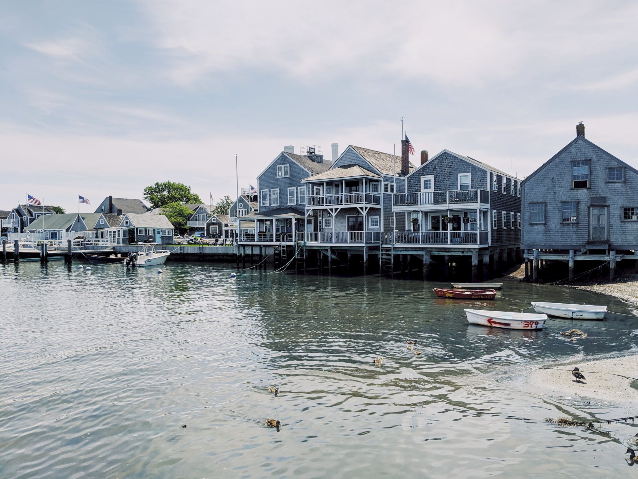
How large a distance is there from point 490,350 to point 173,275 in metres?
37.5

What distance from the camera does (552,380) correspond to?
13.4m

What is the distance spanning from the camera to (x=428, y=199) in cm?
3841

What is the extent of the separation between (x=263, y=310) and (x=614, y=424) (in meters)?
18.5

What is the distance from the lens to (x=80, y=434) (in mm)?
10836

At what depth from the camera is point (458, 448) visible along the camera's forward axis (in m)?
9.78

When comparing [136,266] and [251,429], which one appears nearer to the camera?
[251,429]

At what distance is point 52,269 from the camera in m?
57.4

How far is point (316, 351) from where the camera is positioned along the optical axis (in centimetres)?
1727

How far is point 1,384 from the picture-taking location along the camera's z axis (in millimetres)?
14242

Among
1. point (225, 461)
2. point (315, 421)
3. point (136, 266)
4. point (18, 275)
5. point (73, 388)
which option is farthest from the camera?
point (136, 266)

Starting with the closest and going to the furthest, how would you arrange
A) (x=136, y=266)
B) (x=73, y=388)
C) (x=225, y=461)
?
1. (x=225, y=461)
2. (x=73, y=388)
3. (x=136, y=266)

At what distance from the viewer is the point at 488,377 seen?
45.9 ft

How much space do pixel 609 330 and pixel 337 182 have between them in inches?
1211

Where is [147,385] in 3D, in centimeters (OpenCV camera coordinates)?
(-516, 438, 1398)

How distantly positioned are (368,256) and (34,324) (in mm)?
31443

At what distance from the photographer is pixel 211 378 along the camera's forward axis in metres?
14.5

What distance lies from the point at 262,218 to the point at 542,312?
35475 mm

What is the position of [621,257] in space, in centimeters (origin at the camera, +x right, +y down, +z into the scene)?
(2111, 123, 3238)

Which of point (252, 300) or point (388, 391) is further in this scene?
point (252, 300)

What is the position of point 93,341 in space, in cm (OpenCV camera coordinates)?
(-941, 427, 1939)

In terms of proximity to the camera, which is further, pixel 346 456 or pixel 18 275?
pixel 18 275

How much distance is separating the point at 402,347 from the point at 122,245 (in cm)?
6527
